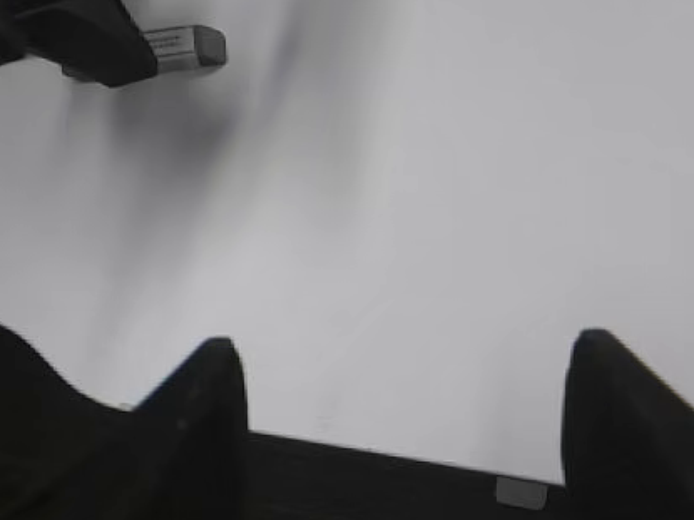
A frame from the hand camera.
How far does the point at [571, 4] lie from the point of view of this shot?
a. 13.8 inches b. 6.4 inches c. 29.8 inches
a
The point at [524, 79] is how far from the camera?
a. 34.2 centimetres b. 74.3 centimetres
a
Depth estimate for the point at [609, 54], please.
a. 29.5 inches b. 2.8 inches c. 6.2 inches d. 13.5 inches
d
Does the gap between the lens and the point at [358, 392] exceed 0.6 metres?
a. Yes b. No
b
